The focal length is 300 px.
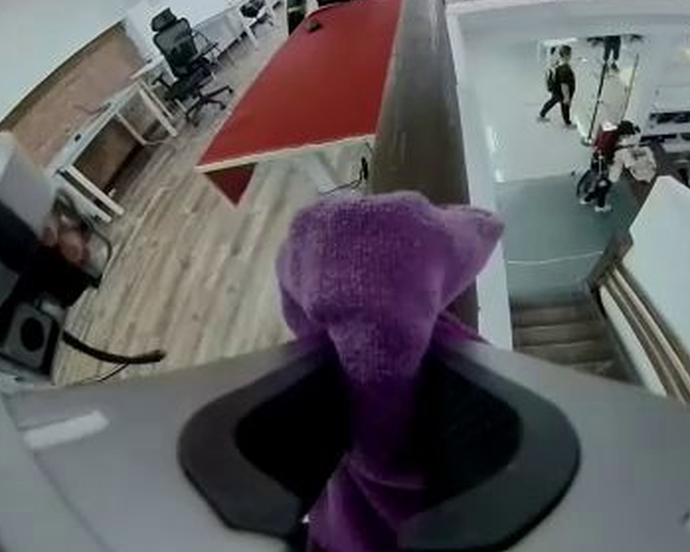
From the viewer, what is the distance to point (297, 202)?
5.814ft

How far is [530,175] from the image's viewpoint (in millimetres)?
3902

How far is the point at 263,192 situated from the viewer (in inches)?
76.35

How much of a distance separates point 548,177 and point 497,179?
82.7 cm

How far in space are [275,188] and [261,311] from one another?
2.729 ft

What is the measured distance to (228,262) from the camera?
1766 millimetres

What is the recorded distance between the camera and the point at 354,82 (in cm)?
73.7

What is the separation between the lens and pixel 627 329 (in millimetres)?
2166

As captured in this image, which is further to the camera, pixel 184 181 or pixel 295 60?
pixel 184 181

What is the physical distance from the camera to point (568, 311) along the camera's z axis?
9.284 feet

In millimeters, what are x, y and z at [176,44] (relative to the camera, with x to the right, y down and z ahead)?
(-2057, -2453, 2545)

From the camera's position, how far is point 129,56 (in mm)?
2887

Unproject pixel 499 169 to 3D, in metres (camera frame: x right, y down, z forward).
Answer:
(2.493, -1.634, 4.169)

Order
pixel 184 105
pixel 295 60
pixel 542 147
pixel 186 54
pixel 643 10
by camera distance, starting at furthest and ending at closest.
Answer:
pixel 542 147
pixel 184 105
pixel 186 54
pixel 643 10
pixel 295 60

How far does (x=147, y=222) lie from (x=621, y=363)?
434.4cm

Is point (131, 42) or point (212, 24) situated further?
point (212, 24)

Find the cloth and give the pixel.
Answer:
[384,274]

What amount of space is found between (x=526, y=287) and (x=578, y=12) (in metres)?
3.17
